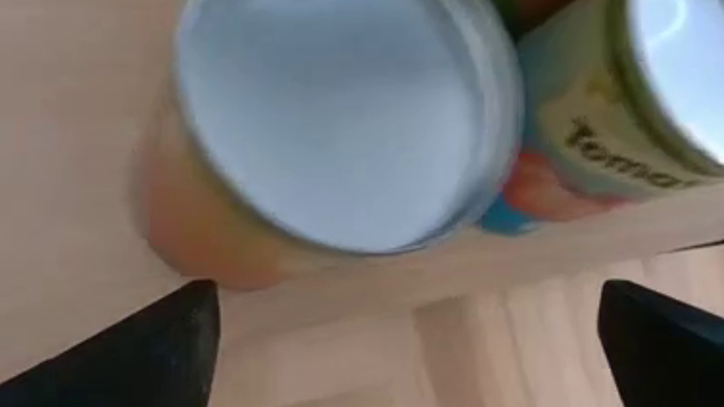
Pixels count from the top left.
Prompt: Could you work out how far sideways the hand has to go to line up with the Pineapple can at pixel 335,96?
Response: Compared with the fingertips, the Pineapple can at pixel 335,96 sits off to the side by 15mm left.

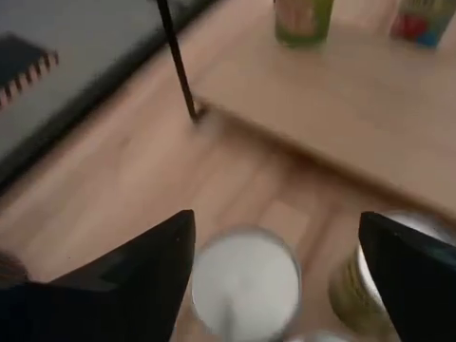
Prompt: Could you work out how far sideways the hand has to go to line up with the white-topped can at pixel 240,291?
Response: Compared with the fingertips, the white-topped can at pixel 240,291 sits off to the side by 18mm left.

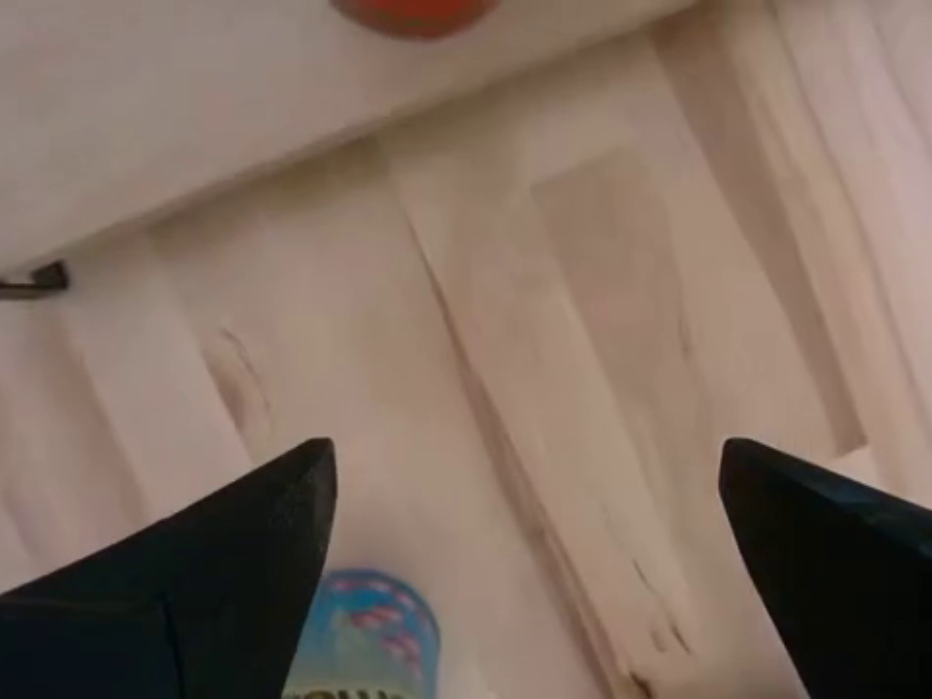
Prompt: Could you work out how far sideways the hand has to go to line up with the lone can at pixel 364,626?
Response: Compared with the fingertips, the lone can at pixel 364,626 sits off to the side by 45mm left.

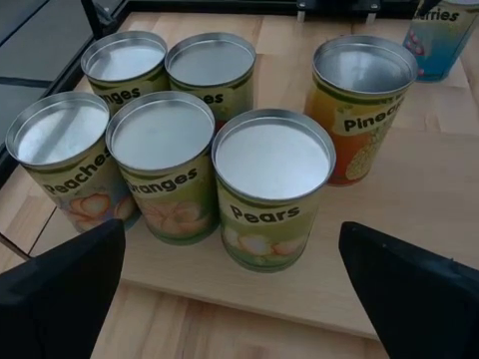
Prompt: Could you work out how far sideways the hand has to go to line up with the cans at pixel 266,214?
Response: Compared with the fingertips, the cans at pixel 266,214 sits off to the side by 20mm right.

